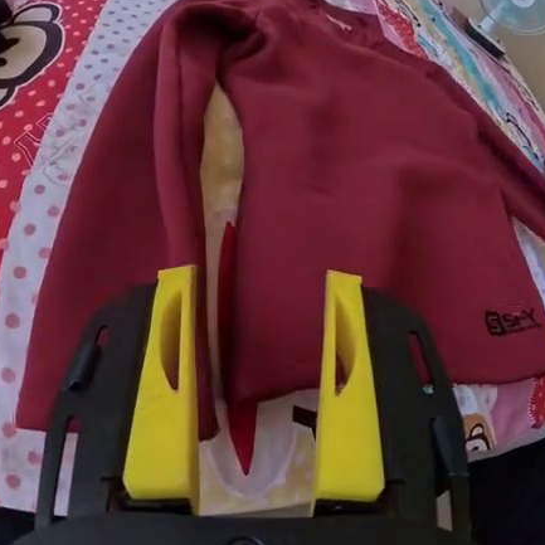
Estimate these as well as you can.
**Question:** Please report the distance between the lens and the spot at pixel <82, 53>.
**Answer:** ~32.0 cm

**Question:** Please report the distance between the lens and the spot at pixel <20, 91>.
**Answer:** ~27.3 cm

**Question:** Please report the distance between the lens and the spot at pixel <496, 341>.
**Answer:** ~37.6 cm

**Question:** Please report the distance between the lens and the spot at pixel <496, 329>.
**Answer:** ~38.4 cm

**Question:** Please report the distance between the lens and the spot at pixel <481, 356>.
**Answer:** ~35.7 cm

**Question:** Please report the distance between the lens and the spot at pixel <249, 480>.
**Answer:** ~23.3 cm

